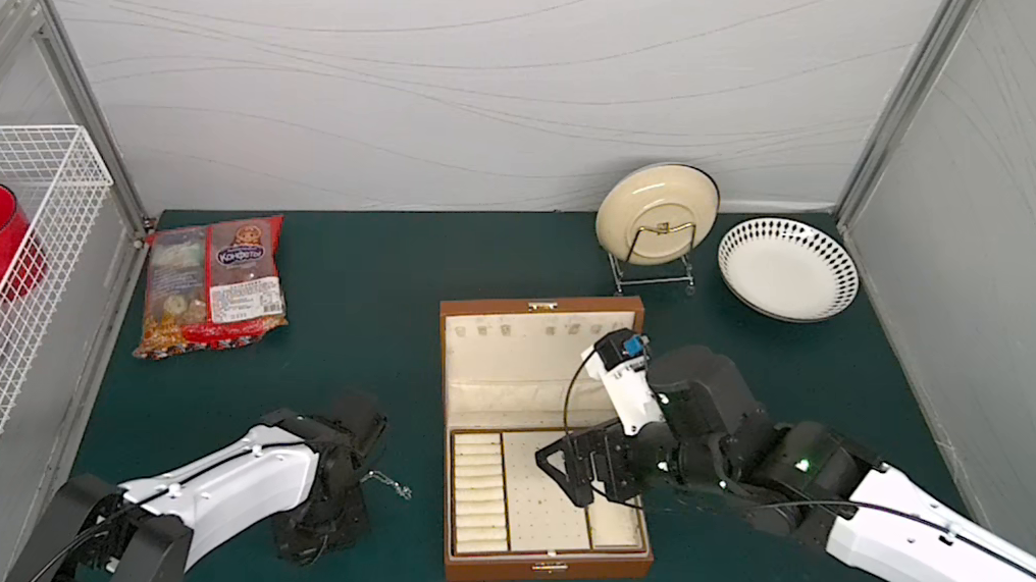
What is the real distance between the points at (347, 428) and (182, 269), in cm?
49.7
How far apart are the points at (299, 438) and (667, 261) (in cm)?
66.1
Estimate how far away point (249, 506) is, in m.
0.564
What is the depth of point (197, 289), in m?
1.086
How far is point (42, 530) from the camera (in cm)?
46.8
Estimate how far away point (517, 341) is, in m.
0.873
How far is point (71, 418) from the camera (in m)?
1.054
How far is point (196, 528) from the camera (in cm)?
49.1
